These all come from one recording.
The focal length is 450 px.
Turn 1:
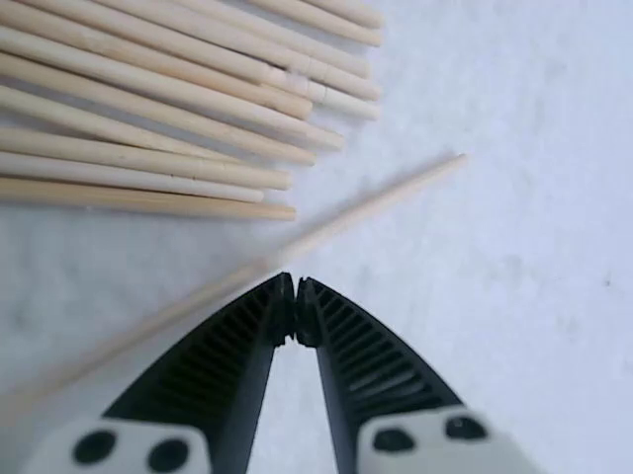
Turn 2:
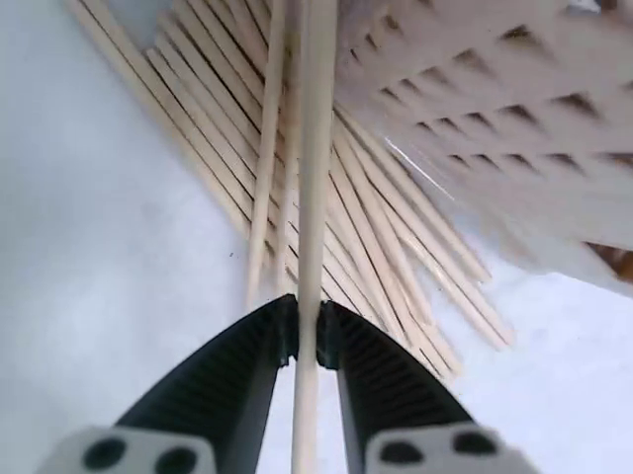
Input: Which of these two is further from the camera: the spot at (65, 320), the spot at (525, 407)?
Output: spot at (525, 407)
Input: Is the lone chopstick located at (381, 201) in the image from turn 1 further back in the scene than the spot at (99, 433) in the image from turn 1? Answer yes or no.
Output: Yes
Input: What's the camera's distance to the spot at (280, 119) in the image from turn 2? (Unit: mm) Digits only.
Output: 194
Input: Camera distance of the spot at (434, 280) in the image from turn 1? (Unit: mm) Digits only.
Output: 197
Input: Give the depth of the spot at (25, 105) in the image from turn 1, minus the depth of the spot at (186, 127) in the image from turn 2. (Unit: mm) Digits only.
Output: -47
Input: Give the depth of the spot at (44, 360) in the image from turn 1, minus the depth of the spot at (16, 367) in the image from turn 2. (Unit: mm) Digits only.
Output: -51
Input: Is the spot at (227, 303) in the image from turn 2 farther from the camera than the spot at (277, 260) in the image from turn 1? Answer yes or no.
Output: Yes
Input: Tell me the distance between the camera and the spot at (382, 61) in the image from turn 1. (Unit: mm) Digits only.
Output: 191
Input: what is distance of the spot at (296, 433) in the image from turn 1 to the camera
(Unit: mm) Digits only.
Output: 175
